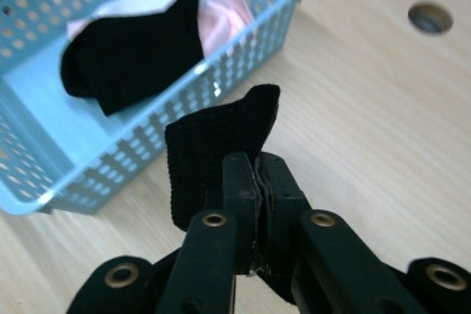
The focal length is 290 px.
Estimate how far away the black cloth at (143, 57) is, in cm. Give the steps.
Actual size ≈ 13.7 cm
Edge pixels: (62, 76), (200, 44)
Size in the image = √((200 − 62)² + (76 − 44)²) = 142 px
Depth = focal length × actual size / size in the image = 290 × 13.7 / 142 = 28.0 cm
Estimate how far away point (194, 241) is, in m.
0.064
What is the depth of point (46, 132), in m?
0.286
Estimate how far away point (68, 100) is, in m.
0.298
